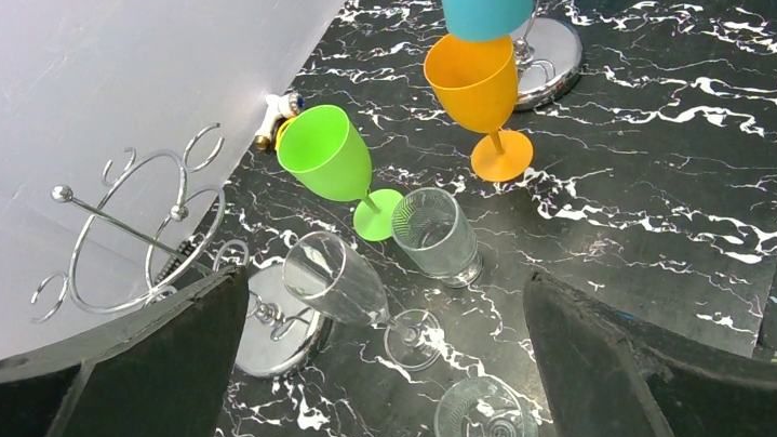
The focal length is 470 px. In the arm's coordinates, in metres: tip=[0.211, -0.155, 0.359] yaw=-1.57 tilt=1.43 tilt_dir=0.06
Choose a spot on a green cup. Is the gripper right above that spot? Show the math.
Green cup: at (309, 151)
Where the gripper would land: (531, 420)
Offset right in the picture ≈ -0.176 m
Offset up in the picture ≈ 0.261 m
Picture right, in the arm's axes = (cos(yaw), sin(yaw)) = (cos(-1.57), sin(-1.57)) = (0.001, -1.000)
Picture up, in the arm's axes = (-sin(yaw), cos(yaw)) = (1.000, 0.001)
Move = offset right × picture right + offset up × picture up = -0.176 × (0.001, -1.000) + 0.261 × (1.000, 0.001) = (0.261, 0.176) m
Target = tip + move = (0.211, -0.155) + (0.261, 0.176) = (0.472, 0.021) m
Length of the move = √(0.261² + 0.176²) = 0.315 m
Lined up (within 0.02 m)? 0.315 ≥ 0.02, so no
